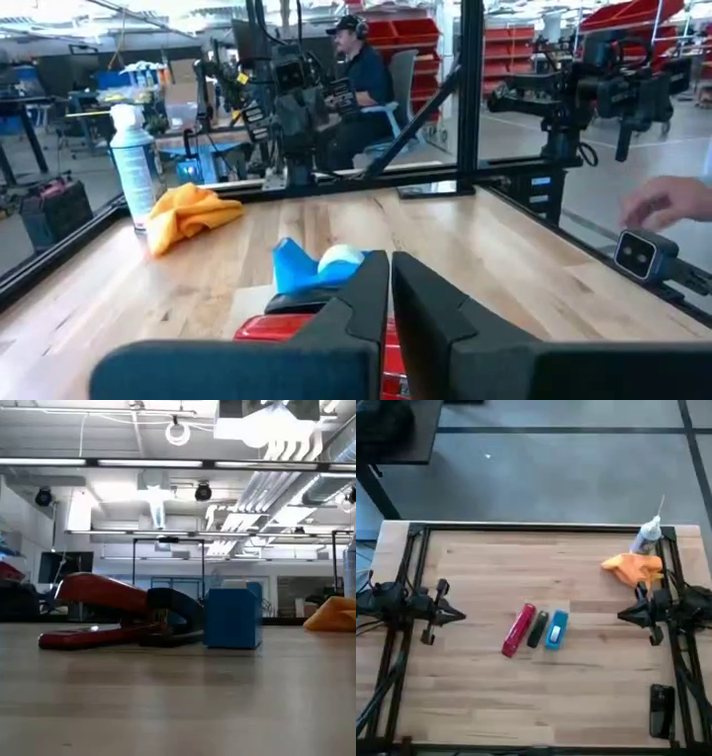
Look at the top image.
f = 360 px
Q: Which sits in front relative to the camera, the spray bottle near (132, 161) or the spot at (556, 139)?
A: the spray bottle near (132, 161)
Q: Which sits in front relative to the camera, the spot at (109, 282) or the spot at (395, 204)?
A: the spot at (109, 282)
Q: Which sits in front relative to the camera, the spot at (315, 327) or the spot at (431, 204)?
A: the spot at (315, 327)
